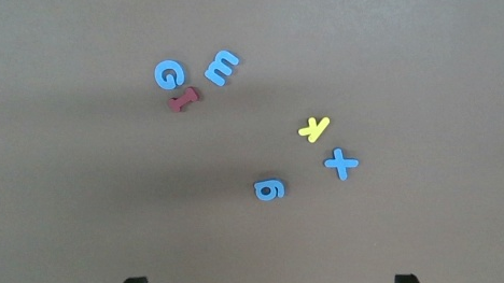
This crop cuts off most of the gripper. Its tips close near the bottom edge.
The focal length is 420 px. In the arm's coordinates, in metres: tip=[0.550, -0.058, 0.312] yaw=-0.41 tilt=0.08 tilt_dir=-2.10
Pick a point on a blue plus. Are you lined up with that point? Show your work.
Blue plus: pixel (343, 164)
Going straight down, the gripper lands at: (290, 129)
Offset right in the image ≈ 0.059 m
Offset up in the image ≈ -0.040 m
Image right, in the arm's axes = (cos(yaw), sin(yaw)) = (cos(-0.41), sin(-0.41)) = (0.917, -0.399)
Image up, in the arm's axes = (-sin(yaw), cos(yaw)) = (0.399, 0.917)
Move = offset right × image right + offset up × image up = 0.059 × (0.917, -0.399) + (-0.040) × (0.399, 0.917) = (0.038, -0.060) m
Goal = tip + move = (0.550, -0.058) + (0.038, -0.060) = (0.588, -0.118) m
Length of the move = √(0.038² + (-0.060)²) = 0.071 m
Lined up (within 0.02 m)? 0.071 ≥ 0.02, so no
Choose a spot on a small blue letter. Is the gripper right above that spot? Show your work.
Small blue letter: pixel (268, 188)
Going straight down, the gripper lands at: (290, 129)
Offset right in the image ≈ -0.026 m
Offset up in the image ≈ -0.070 m
Image right, in the arm's axes = (cos(yaw), sin(yaw)) = (cos(-0.41), sin(-0.41)) = (0.917, -0.399)
Image up, in the arm's axes = (-sin(yaw), cos(yaw)) = (0.399, 0.917)
Move = offset right × image right + offset up × image up = -0.026 × (0.917, -0.399) + (-0.070) × (0.399, 0.917) = (-0.052, -0.054) m
Goal = tip + move = (0.550, -0.058) + (-0.052, -0.054) = (0.498, -0.112) m
Length of the move = √((-0.052)² + (-0.054)²) = 0.075 m
Lined up (within 0.02 m)? 0.075 ≥ 0.02, so no
